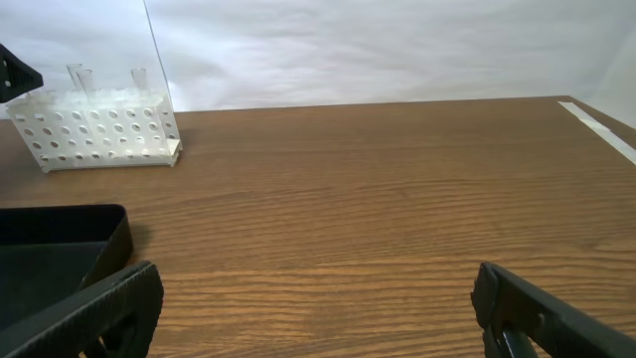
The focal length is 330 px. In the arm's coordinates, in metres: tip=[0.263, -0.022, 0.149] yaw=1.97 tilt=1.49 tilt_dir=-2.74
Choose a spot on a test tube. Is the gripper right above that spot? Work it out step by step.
Test tube: pixel (74, 68)
Going straight down, the gripper lands: below the picture
Gap right in the picture ~ -0.297 m
Gap up in the picture ~ 0.325 m
Picture right, in the arm's axes = (cos(yaw), sin(yaw)) = (cos(1.97), sin(1.97)) = (-0.389, 0.921)
Picture up, in the arm's axes = (-sin(yaw), cos(yaw)) = (-0.921, -0.389)
Move = gap right * picture right + gap up * picture up = -0.297 * (-0.389, 0.921) + 0.325 * (-0.921, -0.389) = (-0.184, -0.400) m
New position = tip + move = (0.263, -0.022) + (-0.184, -0.400) = (0.079, -0.422) m
Distance to move = sqrt((-0.184)**2 + (-0.400)**2) = 0.440 m
Lined up (within 0.02 m)? 0.440 >= 0.02, so no
